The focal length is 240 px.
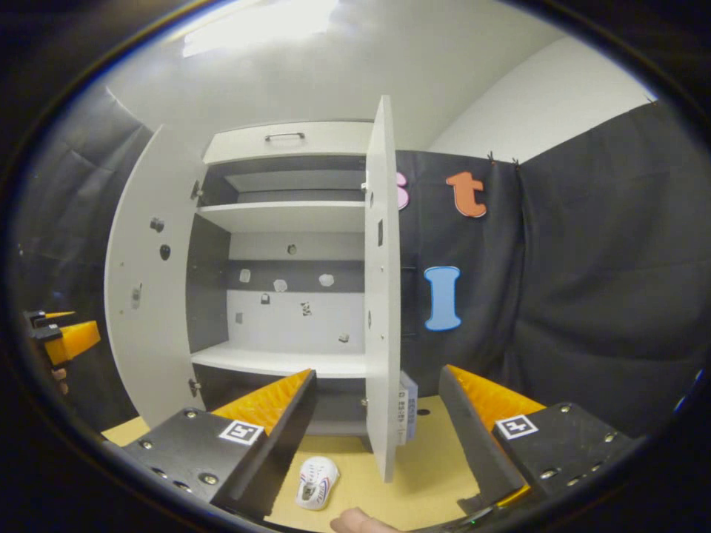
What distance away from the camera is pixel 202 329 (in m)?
0.676

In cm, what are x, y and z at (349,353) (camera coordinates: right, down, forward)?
(-2.7, 35.4, 80.0)

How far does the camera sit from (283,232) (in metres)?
0.840

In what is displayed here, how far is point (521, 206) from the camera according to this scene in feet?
3.271

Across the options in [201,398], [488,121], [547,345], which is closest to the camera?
[201,398]

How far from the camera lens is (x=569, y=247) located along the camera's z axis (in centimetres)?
70.8

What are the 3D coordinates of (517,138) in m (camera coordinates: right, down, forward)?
(1.000, -0.944, 1.035)

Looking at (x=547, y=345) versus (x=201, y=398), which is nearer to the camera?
(x=201, y=398)

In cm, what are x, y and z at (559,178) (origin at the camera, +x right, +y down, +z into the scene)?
(95.4, -49.1, 73.8)

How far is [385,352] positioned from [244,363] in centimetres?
46.2

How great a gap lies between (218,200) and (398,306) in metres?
0.792

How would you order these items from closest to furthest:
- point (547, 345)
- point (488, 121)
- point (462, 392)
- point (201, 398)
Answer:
point (462, 392) → point (201, 398) → point (547, 345) → point (488, 121)

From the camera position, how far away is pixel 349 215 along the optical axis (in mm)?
730

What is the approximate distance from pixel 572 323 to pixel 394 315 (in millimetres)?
930

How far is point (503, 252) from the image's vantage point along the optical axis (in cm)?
96.7

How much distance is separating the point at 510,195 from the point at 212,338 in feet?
5.081

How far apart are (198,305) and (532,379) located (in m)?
1.477

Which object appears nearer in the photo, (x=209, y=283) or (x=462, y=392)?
(x=462, y=392)

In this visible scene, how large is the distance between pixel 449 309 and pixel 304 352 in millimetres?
659

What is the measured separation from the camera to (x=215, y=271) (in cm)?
77.4

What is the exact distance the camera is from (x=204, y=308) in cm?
69.7

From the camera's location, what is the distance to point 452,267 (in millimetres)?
1006
